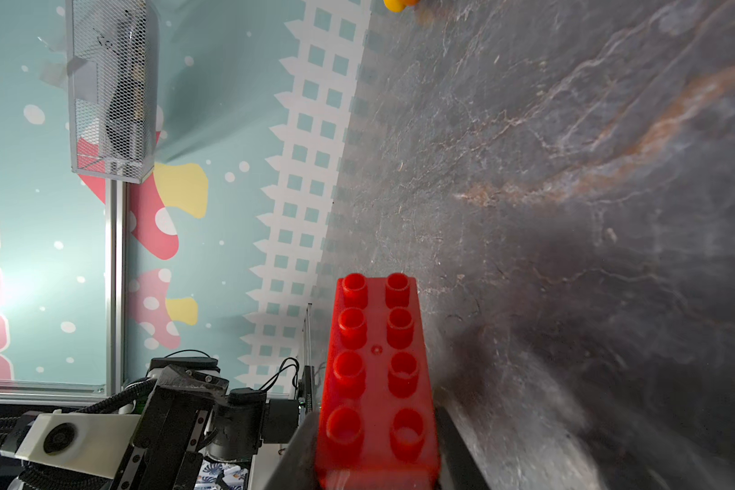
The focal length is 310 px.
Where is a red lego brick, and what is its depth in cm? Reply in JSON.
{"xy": [378, 426], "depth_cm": 8.0}
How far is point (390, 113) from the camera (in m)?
0.325
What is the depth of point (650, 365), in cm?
7.3
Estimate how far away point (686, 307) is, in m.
0.069
